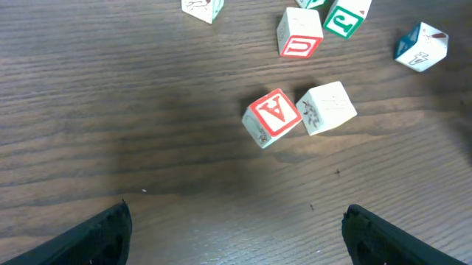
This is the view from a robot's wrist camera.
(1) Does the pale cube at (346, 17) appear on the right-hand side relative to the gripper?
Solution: Yes
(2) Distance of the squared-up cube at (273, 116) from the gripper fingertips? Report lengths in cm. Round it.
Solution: 9 cm
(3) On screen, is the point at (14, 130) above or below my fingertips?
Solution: Above
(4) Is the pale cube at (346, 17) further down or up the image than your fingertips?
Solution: Up
